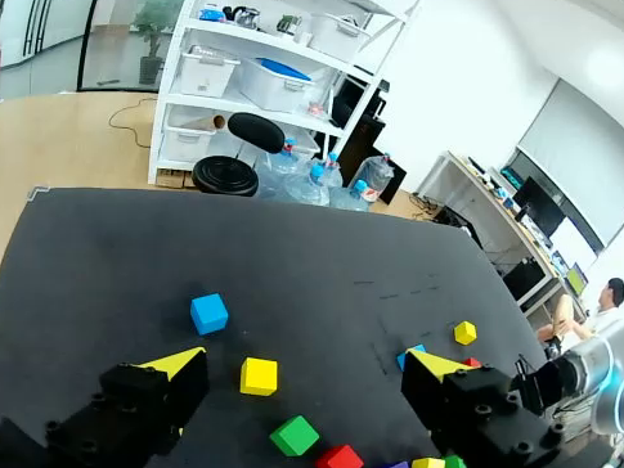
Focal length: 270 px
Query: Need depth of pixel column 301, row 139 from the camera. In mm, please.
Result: 1768
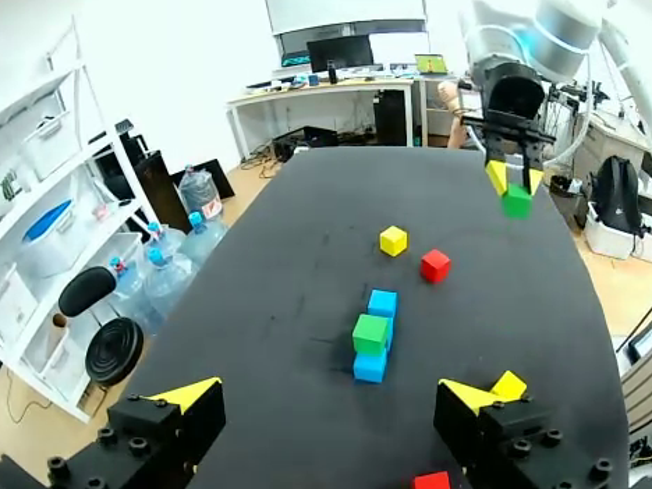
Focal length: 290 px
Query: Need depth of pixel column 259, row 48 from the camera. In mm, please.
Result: 2795
